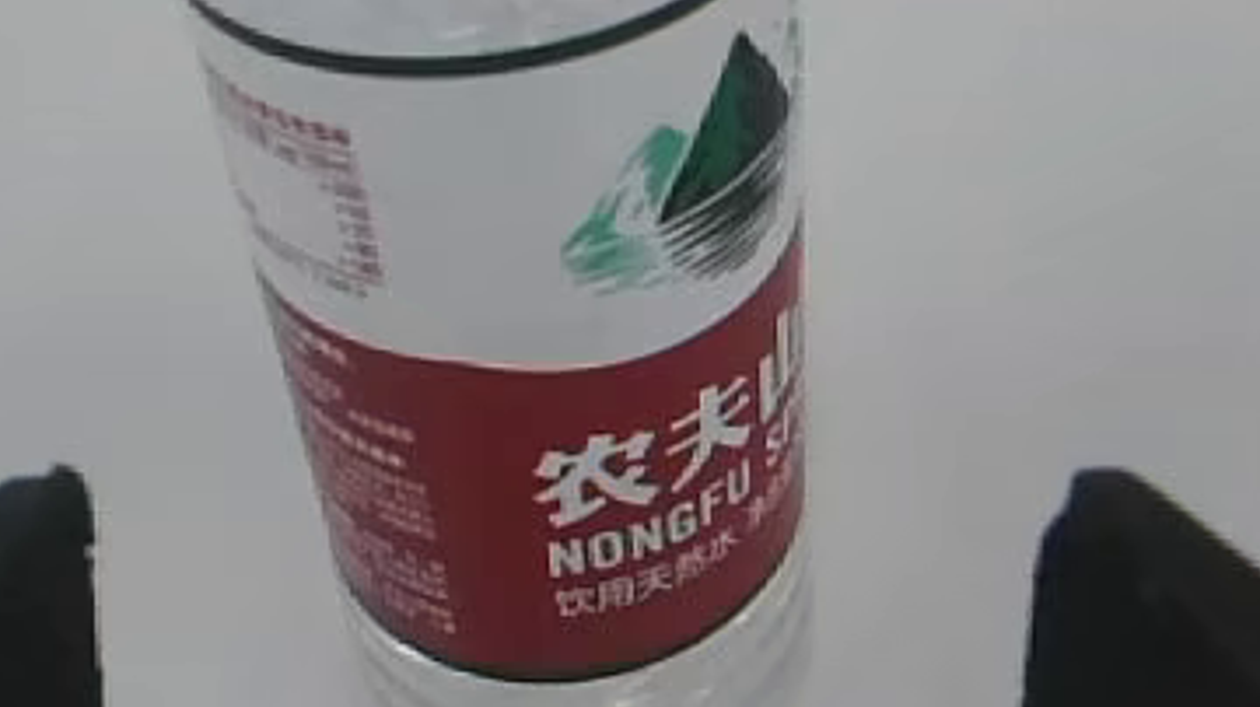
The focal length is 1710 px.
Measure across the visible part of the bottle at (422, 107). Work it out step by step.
Real size ≈ 5.7 cm
Endpoints: (213, 109), (798, 105)
Apparent size = √((798 - 213)² + (109 - 105)²) = 585 px
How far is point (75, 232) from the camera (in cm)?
32.8
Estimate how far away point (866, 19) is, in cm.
35.8
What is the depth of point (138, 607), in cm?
25.8
